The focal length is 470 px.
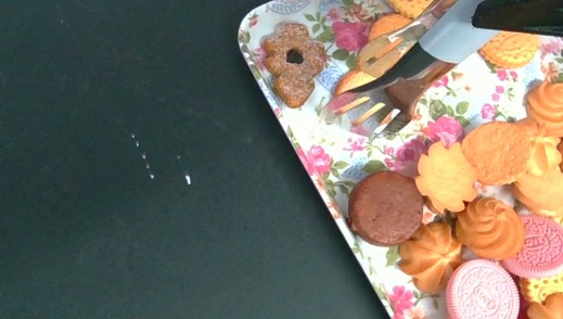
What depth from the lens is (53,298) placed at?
0.839 ft

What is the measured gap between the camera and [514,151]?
11.35 inches

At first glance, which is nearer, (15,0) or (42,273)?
(42,273)

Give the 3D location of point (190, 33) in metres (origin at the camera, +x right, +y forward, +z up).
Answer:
(-0.058, 0.299, 0.080)

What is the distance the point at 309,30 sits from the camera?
1.014ft

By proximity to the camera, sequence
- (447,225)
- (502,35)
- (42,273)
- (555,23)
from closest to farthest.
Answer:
1. (555,23)
2. (42,273)
3. (447,225)
4. (502,35)

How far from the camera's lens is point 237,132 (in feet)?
0.951

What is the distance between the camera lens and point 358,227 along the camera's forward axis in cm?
27.0

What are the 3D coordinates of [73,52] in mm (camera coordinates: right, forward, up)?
(-125, 285, 64)

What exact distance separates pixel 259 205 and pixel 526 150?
169 millimetres

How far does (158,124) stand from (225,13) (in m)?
0.085

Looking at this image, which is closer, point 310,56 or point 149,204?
point 149,204

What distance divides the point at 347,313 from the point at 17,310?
0.177m

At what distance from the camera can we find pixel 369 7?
321 millimetres

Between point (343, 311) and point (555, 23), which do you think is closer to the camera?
point (555, 23)

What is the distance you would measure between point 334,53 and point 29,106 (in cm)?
18.7

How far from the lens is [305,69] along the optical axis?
0.293 m

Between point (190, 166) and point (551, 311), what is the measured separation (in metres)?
0.229

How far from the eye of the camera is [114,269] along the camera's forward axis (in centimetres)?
26.3

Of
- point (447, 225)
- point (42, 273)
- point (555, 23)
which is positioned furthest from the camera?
point (447, 225)

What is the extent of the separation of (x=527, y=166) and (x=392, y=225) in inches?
3.88

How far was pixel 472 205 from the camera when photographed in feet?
0.927

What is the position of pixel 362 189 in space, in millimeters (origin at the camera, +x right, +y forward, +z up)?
(47, 273, -17)
